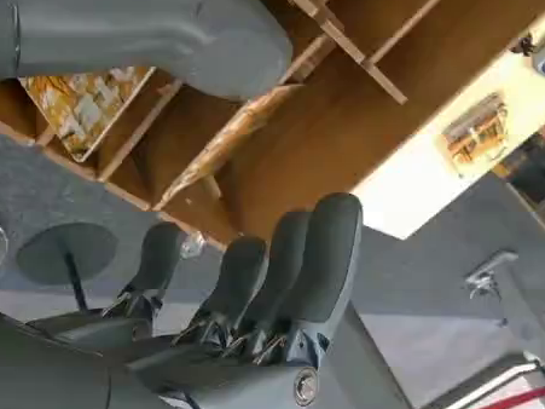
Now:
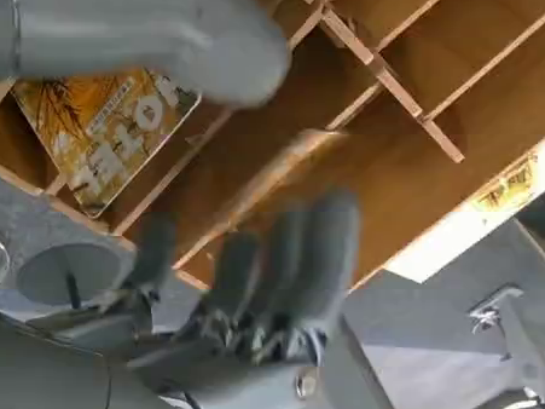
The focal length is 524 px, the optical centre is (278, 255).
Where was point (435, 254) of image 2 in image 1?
[415, 211]
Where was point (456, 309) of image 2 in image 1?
[452, 275]
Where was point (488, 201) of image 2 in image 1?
[462, 156]
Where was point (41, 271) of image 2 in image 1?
[40, 250]
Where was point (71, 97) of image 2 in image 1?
hidden
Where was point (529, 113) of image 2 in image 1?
[462, 54]
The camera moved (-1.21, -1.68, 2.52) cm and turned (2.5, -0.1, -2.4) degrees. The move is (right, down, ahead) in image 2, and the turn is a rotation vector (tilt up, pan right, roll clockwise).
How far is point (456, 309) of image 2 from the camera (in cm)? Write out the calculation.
Same point in image 1: (452, 275)
Lens distortion: small
With the camera's turn undone = (452, 275) rotated by (-2.5, 0.1, 2.4) degrees = (452, 305)
Shift in x = 452 − 456 = -4 px, too small to triangulate
Depth by eye ≈ 326.4 cm
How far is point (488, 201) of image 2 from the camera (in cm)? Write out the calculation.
Same point in image 1: (462, 156)
Lens distortion: small
With the camera's turn undone = (462, 156) rotated by (-2.5, 0.1, 2.4) degrees = (465, 187)
Shift in x = 465 − 488 = -23 px
Pixels from centre = 465 − 278 = 187 px
Depth = (focal length × move right − pixels from centre × move ahead) / shift = (524 × (-1.21) − 187 × 2.52) / (-23) = (-634.04 − 471.24) / (-23) = -1105.28 / (-23) = 48.1 cm
